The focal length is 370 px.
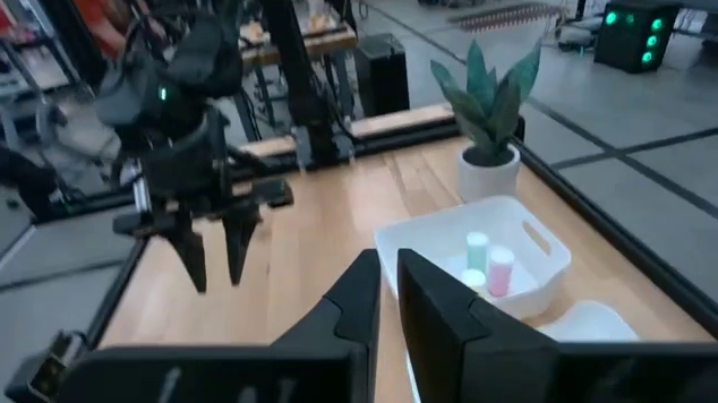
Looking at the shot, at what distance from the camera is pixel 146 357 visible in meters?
0.03

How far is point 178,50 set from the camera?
394mm

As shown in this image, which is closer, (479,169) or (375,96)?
(479,169)

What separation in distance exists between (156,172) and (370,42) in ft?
9.08

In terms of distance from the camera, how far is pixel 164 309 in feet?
1.73

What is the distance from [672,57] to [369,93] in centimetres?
268.0

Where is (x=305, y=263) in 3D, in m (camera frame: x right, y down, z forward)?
(-0.081, 0.094, 0.559)

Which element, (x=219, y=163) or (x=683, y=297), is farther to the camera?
(x=683, y=297)

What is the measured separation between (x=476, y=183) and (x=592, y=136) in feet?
7.19

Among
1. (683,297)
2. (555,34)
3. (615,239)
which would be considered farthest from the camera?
(555,34)

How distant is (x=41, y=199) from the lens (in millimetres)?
739

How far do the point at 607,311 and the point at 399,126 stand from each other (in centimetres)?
60.6

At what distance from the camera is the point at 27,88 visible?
2882mm

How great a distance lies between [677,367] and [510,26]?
17.549 feet

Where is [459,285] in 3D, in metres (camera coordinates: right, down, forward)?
(0.021, 0.018, 0.078)

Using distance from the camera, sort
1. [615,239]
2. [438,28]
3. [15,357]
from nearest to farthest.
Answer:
[615,239] < [15,357] < [438,28]

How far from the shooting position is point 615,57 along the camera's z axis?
3138 mm

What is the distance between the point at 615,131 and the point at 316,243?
2.48m

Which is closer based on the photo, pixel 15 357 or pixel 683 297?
pixel 683 297

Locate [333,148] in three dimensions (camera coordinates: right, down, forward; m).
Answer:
(-0.054, -0.111, 0.776)

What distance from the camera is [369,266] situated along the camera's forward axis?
0.09m

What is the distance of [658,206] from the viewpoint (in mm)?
1728

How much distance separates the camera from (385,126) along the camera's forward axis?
0.89 m
